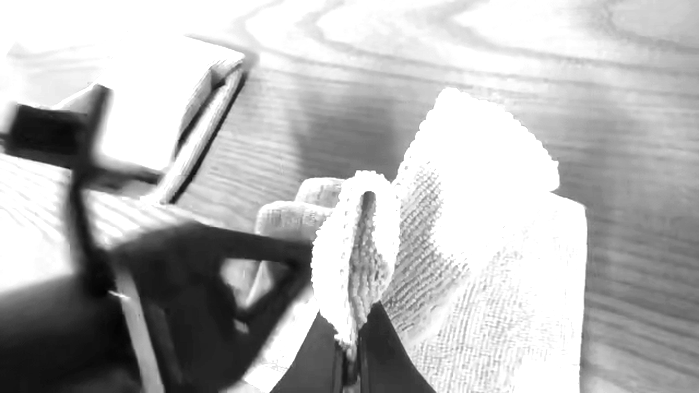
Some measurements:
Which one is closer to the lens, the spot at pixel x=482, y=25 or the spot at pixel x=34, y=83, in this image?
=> the spot at pixel x=482, y=25
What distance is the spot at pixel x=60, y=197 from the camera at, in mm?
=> around 357 mm
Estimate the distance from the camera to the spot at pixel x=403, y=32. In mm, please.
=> around 247 mm
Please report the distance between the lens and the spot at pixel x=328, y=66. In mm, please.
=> around 266 mm
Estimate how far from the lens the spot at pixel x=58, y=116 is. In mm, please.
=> around 124 mm
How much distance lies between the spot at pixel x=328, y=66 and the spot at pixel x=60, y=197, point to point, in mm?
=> around 309 mm
